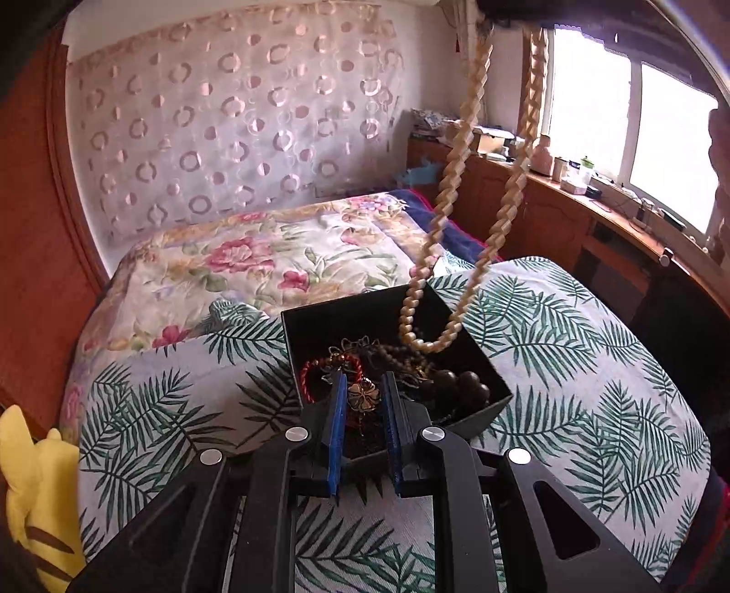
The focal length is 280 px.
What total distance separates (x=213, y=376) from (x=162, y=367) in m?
0.068

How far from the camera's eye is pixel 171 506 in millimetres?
44

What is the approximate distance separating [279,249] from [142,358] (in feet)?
2.568

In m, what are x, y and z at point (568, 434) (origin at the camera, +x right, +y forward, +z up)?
(0.182, 0.183, -0.110)

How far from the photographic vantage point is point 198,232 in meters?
1.065

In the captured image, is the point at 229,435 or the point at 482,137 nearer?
the point at 229,435

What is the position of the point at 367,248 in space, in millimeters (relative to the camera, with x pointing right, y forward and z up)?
(11, 967, 216)

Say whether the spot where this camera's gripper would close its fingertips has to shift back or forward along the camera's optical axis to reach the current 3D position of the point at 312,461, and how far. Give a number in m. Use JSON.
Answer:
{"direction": "back", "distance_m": 0.061}

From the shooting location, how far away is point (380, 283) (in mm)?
810

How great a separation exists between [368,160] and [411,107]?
582 millimetres

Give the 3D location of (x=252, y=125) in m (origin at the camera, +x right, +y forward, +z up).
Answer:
(-0.720, 1.422, 1.201)

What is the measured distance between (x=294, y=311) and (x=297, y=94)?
6.181ft

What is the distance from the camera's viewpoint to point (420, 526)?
144 mm

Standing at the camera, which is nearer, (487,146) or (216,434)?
(216,434)

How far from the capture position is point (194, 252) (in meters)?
0.964

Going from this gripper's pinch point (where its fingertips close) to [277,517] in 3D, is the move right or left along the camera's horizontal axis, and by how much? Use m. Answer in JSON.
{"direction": "left", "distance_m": 0.019}

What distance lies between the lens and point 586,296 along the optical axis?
32.4 cm

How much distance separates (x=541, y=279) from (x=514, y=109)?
6.003 feet

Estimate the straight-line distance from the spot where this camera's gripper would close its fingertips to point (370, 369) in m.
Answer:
0.094

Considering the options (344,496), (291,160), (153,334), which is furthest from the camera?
(291,160)

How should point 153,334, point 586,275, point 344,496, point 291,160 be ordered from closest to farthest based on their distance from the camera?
1. point 344,496
2. point 153,334
3. point 586,275
4. point 291,160

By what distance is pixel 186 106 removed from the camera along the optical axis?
1.126 meters

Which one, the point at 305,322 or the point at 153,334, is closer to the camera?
the point at 305,322

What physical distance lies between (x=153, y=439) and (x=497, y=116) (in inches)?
91.19

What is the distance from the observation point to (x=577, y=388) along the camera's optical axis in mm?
216

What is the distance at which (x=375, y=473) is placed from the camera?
0.162 m

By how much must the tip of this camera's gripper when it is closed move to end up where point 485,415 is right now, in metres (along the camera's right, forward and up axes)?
(0.077, 0.027, -0.032)
